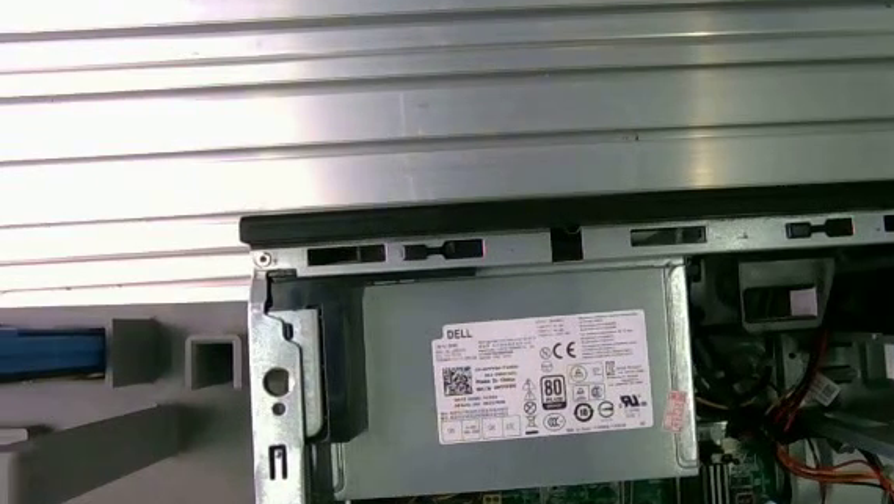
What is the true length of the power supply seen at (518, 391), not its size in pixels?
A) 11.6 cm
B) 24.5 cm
A
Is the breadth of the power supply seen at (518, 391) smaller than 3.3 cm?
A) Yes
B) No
B
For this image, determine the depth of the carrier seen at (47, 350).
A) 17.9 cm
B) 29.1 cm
B
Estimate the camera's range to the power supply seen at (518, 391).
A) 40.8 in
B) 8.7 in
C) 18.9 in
B
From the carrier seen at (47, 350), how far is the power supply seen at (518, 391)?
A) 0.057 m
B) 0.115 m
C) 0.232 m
C
